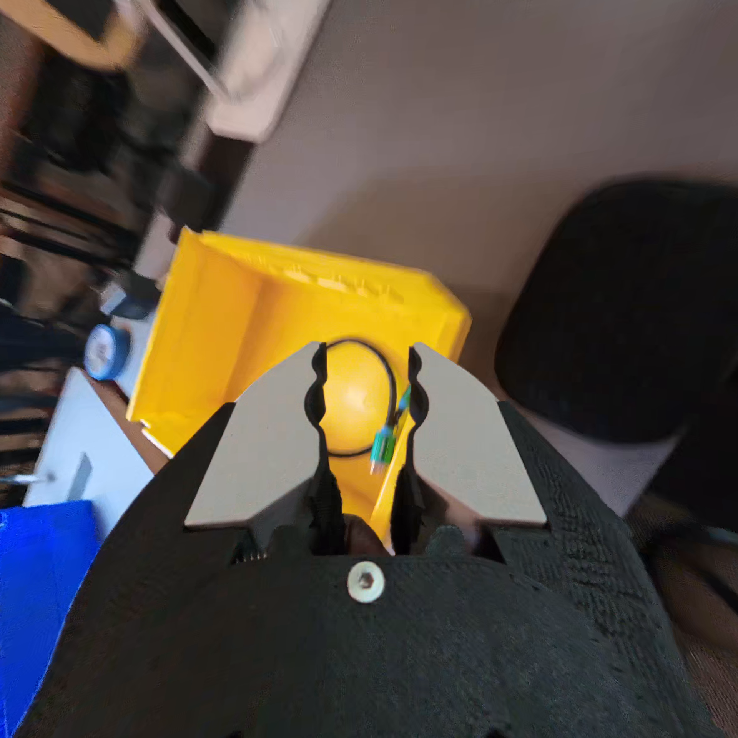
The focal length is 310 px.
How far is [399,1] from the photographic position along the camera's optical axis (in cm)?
36.0

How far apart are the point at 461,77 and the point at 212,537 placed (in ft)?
1.399

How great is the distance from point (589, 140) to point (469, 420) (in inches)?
11.63

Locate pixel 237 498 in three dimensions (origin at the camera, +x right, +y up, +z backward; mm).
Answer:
(-28, -28, -66)

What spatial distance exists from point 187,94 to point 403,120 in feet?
8.328

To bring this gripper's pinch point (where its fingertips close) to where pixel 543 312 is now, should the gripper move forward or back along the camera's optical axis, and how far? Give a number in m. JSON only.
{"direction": "forward", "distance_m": 0.088}

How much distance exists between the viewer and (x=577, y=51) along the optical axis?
26.0 centimetres

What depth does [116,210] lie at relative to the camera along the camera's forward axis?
221.7 cm

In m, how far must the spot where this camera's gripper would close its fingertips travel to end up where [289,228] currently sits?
0.325

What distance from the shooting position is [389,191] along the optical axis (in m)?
0.334

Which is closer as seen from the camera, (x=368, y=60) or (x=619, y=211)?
(x=619, y=211)

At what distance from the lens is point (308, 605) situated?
0.154 feet

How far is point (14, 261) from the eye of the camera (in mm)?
1243

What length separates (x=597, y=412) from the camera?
0.209 m

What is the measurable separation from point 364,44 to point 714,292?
45.3 cm

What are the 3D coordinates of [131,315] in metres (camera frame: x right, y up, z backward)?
(-0.391, 0.088, -0.509)

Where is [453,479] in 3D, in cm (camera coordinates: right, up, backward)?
(1.9, -2.5, -7.0)

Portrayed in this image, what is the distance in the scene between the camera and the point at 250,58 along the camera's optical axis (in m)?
0.477

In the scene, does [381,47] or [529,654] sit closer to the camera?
[529,654]

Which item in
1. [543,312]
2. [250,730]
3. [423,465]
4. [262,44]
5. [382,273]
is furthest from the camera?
[262,44]

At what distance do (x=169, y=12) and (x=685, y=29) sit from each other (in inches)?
84.73

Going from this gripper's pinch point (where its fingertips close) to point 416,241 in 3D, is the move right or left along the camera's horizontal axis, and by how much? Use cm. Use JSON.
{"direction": "right", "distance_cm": 4.8}

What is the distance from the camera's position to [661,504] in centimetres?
24.4

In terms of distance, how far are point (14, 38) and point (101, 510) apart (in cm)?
179.3

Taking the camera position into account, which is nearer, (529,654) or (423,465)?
(529,654)

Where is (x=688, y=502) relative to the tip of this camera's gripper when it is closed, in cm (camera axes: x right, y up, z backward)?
(23.1, -10.6, -8.0)

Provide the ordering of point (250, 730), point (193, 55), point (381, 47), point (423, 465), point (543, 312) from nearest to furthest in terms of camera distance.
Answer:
point (250, 730), point (423, 465), point (543, 312), point (381, 47), point (193, 55)
